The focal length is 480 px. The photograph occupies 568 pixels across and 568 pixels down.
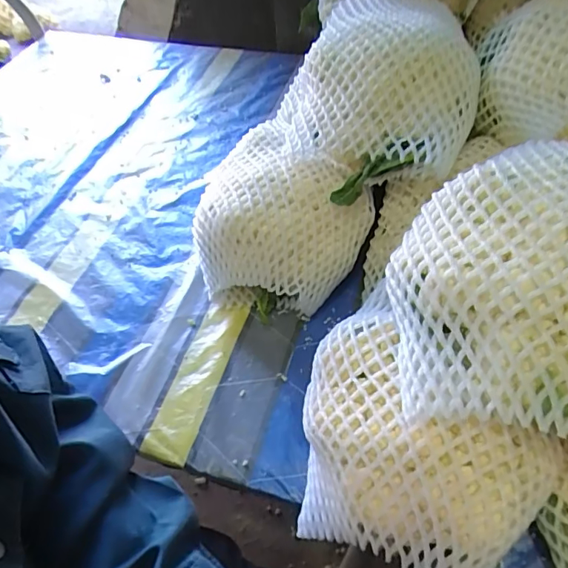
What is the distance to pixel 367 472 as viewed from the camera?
34.2cm

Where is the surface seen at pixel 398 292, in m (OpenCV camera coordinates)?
(0.084, 0.006, 0.354)

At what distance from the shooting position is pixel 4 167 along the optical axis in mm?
716

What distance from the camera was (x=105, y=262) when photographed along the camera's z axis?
598mm

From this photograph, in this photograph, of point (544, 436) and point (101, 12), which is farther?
point (101, 12)

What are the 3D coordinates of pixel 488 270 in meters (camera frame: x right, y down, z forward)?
(0.130, -0.009, 0.307)

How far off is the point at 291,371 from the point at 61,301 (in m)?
0.29

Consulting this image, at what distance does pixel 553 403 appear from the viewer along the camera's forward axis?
0.28m

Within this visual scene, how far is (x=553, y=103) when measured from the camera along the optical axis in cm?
42.7

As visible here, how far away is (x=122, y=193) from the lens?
673 mm

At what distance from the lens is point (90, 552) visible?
0.973ft

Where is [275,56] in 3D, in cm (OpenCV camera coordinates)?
(-1.5, -39.9, 84.4)

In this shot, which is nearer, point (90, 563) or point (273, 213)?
point (90, 563)

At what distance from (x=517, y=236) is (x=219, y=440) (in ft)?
1.02

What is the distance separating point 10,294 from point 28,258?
53mm

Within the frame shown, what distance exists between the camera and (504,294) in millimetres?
297

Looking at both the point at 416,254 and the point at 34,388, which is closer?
the point at 34,388

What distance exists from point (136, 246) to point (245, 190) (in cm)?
19.9

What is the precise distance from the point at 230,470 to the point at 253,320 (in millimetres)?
164

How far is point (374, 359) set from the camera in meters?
0.37

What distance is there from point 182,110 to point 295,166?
38.2 cm

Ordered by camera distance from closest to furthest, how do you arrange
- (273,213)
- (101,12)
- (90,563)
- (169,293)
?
(90,563)
(273,213)
(169,293)
(101,12)

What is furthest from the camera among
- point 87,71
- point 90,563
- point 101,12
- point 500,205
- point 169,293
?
point 101,12
